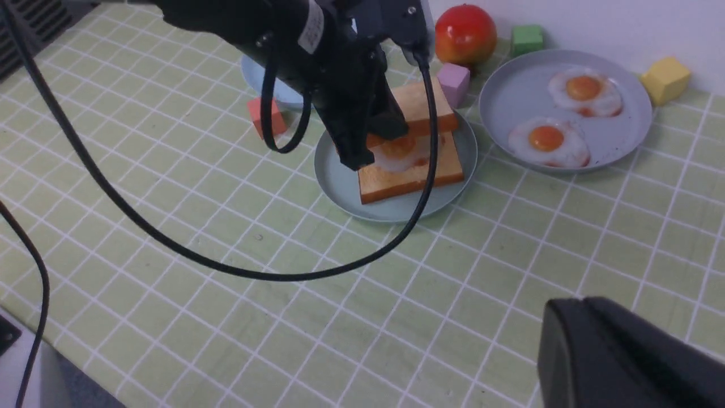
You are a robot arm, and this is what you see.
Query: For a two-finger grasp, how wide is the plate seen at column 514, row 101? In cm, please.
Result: 18.6cm
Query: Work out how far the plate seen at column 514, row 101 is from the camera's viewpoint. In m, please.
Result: 0.624m
